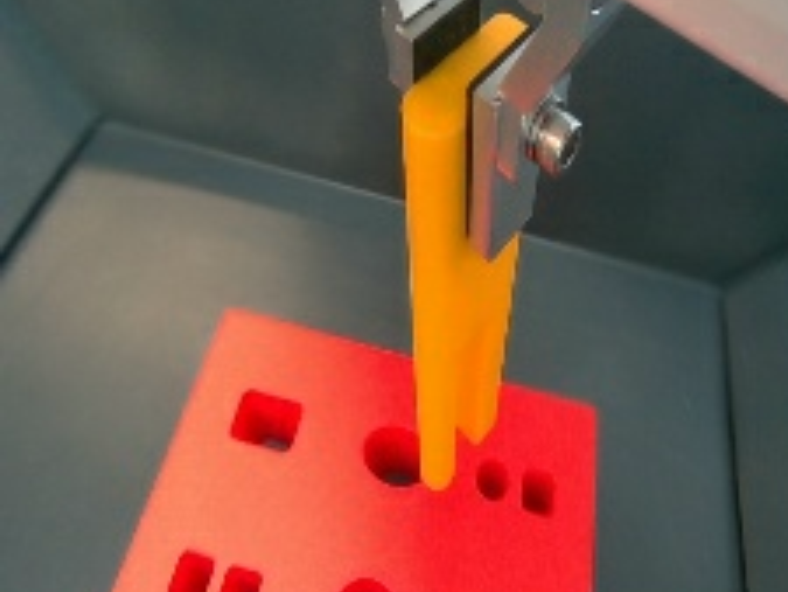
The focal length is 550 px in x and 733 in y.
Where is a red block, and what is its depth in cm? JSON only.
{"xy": [288, 506], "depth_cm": 28.4}
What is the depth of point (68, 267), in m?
0.402
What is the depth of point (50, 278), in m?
0.397
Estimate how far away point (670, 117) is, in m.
0.374
